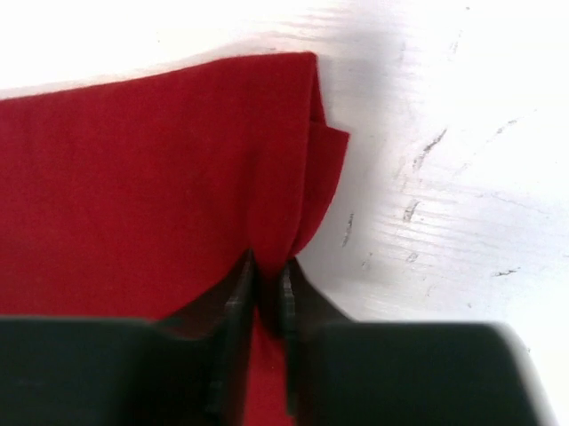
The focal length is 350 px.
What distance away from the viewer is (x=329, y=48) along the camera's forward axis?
0.380 feet

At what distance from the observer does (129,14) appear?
12.3 cm

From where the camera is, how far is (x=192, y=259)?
160mm

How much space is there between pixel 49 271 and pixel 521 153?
0.217 meters

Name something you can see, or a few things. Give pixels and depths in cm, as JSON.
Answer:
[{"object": "cloth", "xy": [151, 186], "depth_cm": 14.9}]

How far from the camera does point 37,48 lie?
0.135 m

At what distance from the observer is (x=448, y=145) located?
0.121 meters

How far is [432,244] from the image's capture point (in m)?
0.137

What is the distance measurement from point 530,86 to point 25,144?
19.6 cm

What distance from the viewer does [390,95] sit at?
118 millimetres

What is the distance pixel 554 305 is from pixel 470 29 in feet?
0.364

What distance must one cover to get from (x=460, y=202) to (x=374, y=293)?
0.052 m

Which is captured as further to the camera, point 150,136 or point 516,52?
point 150,136

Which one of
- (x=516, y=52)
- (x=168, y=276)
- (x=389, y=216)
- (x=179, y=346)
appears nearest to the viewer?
(x=179, y=346)

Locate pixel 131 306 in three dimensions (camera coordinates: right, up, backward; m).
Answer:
(-0.079, -0.046, -0.179)

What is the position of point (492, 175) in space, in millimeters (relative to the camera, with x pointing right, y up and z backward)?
(73, 15, -122)

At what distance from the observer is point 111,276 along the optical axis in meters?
0.173

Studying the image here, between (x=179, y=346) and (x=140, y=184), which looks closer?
(x=179, y=346)
